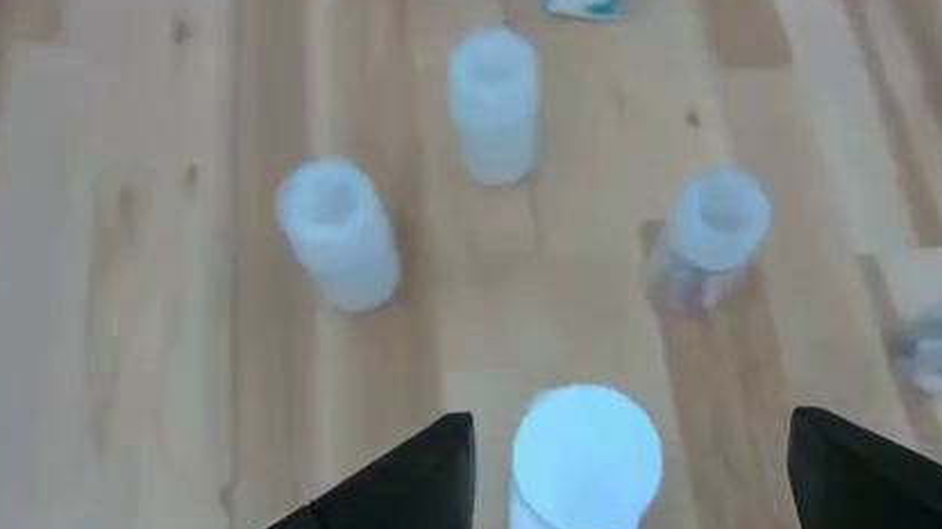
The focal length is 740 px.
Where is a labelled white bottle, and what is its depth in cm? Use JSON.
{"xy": [332, 210], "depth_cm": 24.0}
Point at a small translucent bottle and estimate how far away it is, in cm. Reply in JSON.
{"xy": [493, 57], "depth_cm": 26.2}
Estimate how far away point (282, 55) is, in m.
0.326
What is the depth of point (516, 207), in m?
0.308
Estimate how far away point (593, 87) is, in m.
0.333
